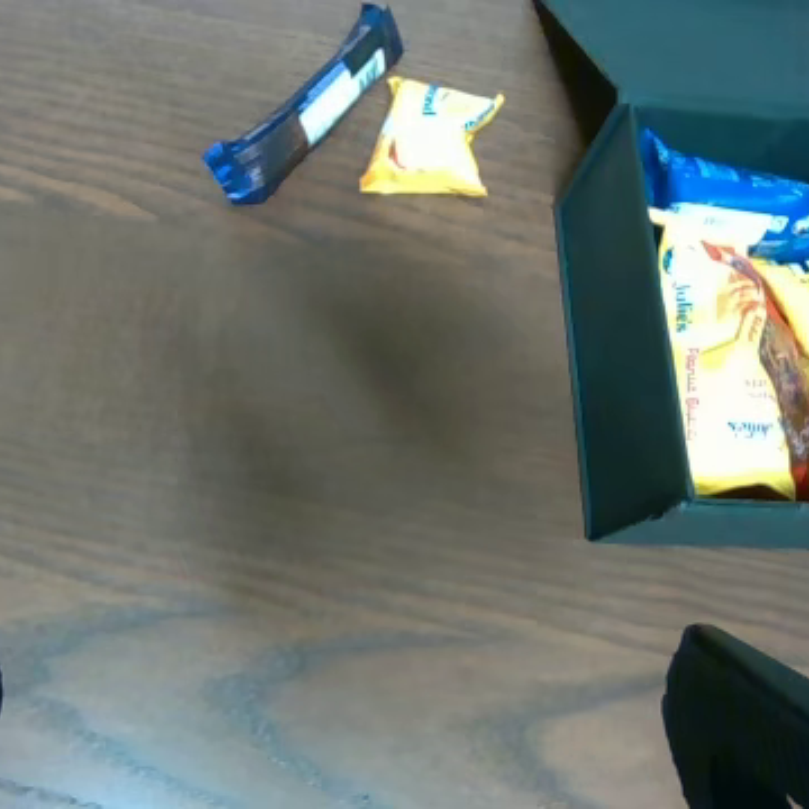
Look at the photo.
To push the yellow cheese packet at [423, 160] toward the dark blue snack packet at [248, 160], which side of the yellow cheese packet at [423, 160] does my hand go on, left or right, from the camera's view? Right.
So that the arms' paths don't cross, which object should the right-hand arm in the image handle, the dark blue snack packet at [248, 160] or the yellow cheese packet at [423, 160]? The yellow cheese packet.
